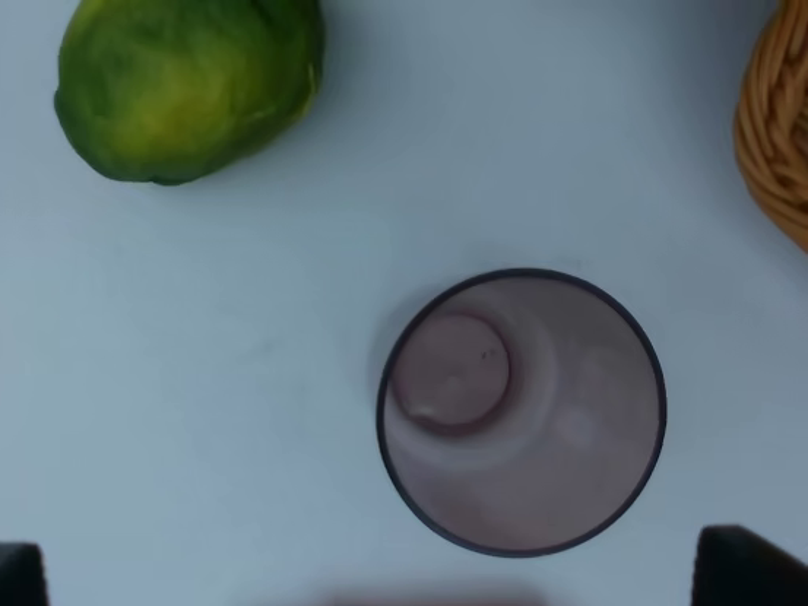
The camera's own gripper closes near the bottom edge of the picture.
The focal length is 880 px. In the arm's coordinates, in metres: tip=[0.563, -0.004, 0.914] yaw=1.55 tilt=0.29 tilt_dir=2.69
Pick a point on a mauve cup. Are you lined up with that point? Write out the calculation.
Mauve cup: pixel (520, 409)
Spot straight below the gripper: (281, 375)
Offset right in the image: about 0.080 m
Offset up in the image: about -0.009 m
Image right, in the arm's axes = (cos(yaw), sin(yaw)) = (cos(1.55), sin(1.55)) = (0.021, 1.000)
Image up, in the arm's axes = (-sin(yaw), cos(yaw)) = (-1.000, 0.021)
Move = offset right * image right + offset up * image up = 0.080 * (0.021, 1.000) + (-0.009) * (-1.000, 0.021) = (0.011, 0.080) m
New position = tip + move = (0.563, -0.004) + (0.011, 0.080) = (0.574, 0.076) m
Length of the move = sqrt(0.011^2 + 0.080^2) = 0.081 m
Lined up (within 0.02 m)? 0.081 >= 0.02, so no
